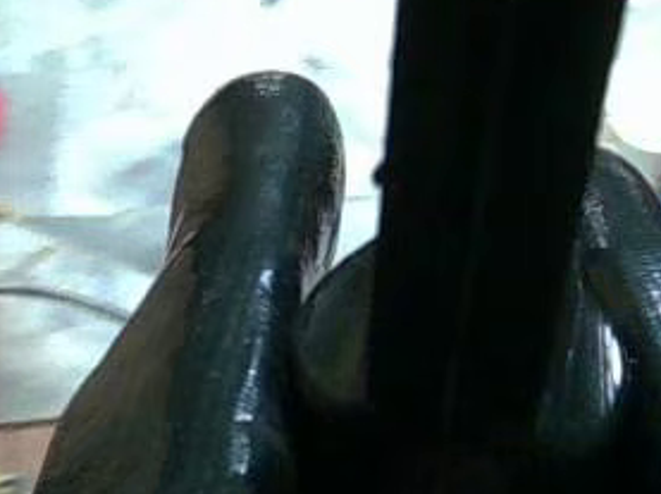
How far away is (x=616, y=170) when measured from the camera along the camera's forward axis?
0.279ft

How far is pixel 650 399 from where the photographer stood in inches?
2.44

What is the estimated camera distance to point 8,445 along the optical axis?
933 mm

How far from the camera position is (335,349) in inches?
2.51

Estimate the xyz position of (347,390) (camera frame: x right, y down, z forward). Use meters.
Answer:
(0.001, 0.009, 0.062)

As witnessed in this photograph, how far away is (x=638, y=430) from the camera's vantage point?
62mm

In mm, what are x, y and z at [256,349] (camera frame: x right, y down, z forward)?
(-5, 7, 64)

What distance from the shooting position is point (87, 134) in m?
1.269

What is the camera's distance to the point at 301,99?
98 millimetres

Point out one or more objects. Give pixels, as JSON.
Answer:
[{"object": "dark handle", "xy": [504, 58]}]

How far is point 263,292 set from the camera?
6.8 cm
